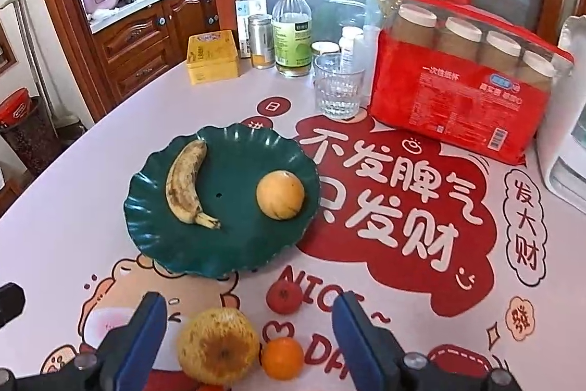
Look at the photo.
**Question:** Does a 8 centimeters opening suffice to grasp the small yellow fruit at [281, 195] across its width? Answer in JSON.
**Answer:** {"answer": true}

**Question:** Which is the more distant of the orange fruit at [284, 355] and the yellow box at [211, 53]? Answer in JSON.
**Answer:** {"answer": "yellow box"}

